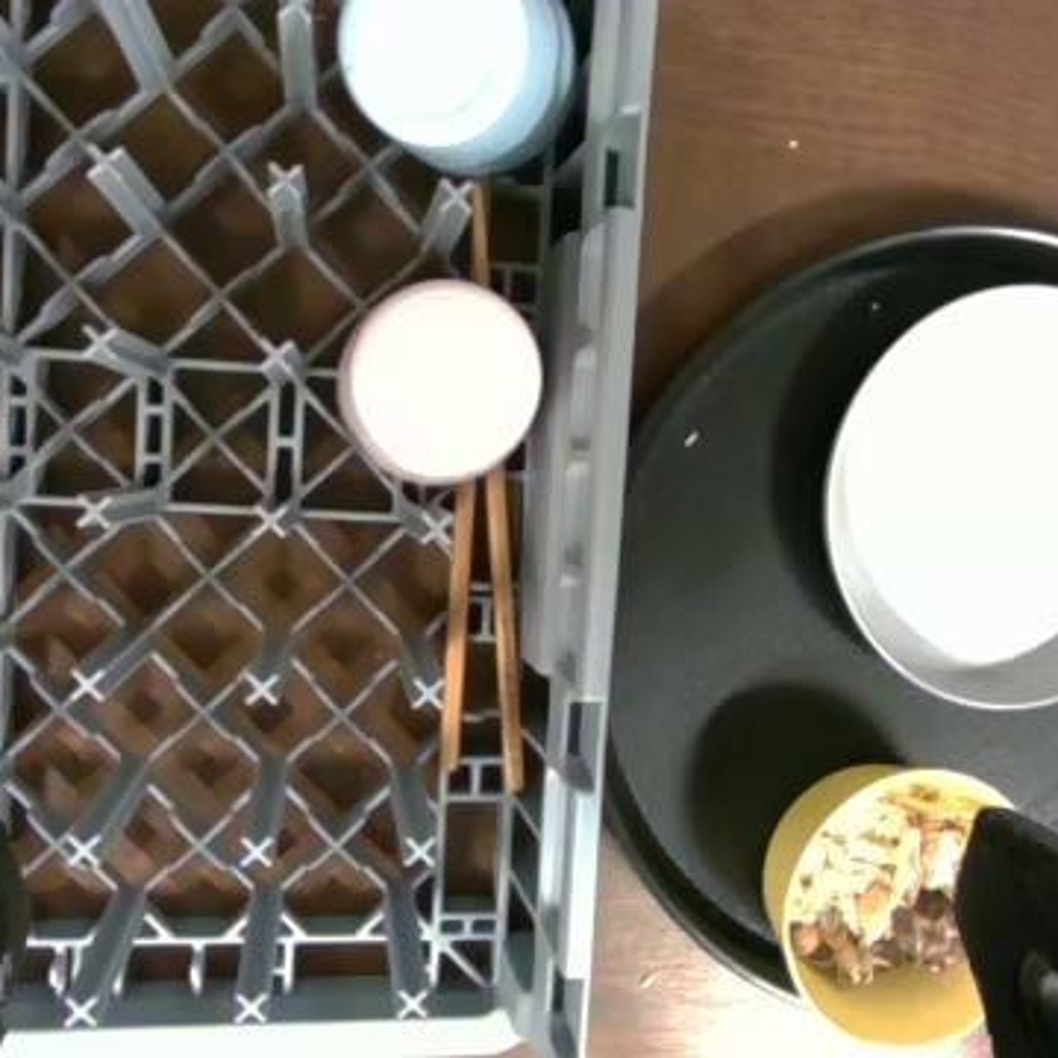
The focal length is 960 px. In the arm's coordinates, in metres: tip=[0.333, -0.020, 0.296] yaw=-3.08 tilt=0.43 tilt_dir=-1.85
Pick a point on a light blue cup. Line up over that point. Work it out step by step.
Light blue cup: at (454, 63)
Going straight down, the gripper lands at: (383, 576)
Gap right in the picture ~ 0.017 m
Gap up in the picture ~ 0.162 m
Picture right, in the arm's axes = (cos(yaw), sin(yaw)) = (cos(-3.08), sin(-3.08)) = (-0.998, -0.062)
Picture up, in the arm's axes = (-sin(yaw), cos(yaw)) = (0.062, -0.998)
Move = gap right * picture right + gap up * picture up = 0.017 * (-0.998, -0.062) + 0.162 * (0.062, -0.998) = (-0.007, -0.163) m
Target = tip + move = (0.333, -0.020) + (-0.007, -0.163) = (0.326, -0.183) m
Distance to move = sqrt((-0.007)**2 + (-0.163)**2) = 0.163 m
Lined up already (within 0.02 m)? 0.163 >= 0.02, so no
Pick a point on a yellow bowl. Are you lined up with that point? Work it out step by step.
Yellow bowl: at (912, 1009)
Going straight down, the gripper lands at: (383, 576)
Gap right in the picture ~ 0.223 m
Gap up in the picture ~ -0.183 m
Picture right, in the arm's axes = (cos(yaw), sin(yaw)) = (cos(-3.08), sin(-3.08)) = (-0.998, -0.062)
Picture up, in the arm's axes = (-sin(yaw), cos(yaw)) = (0.062, -0.998)
Move = gap right * picture right + gap up * picture up = 0.223 * (-0.998, -0.062) + (-0.183) * (0.062, -0.998) = (-0.234, 0.169) m
Target = tip + move = (0.333, -0.020) + (-0.234, 0.169) = (0.099, 0.149) m
Distance to move = sqrt((-0.234)**2 + 0.169**2) = 0.289 m
Lined up (within 0.02 m)? 0.289 >= 0.02, so no
